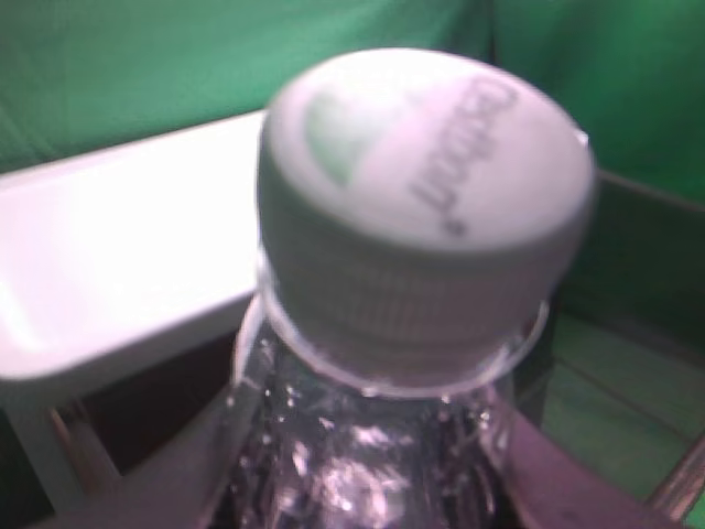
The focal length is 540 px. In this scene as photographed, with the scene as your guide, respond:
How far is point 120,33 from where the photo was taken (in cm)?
47.5

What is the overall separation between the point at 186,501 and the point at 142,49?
1.639 ft

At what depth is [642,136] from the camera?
1.794ft

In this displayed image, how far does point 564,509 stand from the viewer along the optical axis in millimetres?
64

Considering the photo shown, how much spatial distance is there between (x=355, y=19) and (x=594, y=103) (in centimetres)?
26.4

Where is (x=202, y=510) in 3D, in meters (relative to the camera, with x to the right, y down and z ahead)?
(-0.017, 0.030, 0.062)

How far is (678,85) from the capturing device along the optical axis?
1.662ft

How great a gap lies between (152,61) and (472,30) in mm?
352

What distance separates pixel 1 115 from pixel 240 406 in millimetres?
487

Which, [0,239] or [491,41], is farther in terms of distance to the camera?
[491,41]

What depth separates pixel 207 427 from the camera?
0.08 meters

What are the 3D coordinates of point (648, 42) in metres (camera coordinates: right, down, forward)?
(0.277, -0.191, 0.511)

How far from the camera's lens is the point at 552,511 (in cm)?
6.3

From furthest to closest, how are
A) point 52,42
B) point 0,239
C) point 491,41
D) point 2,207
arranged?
point 491,41, point 52,42, point 2,207, point 0,239

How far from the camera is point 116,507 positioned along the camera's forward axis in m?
0.06

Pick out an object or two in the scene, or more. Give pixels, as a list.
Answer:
- water bottle (424, 211)
- dark translucent wall (639, 244)

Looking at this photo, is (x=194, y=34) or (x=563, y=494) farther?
(x=194, y=34)

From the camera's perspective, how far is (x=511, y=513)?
0.218 ft
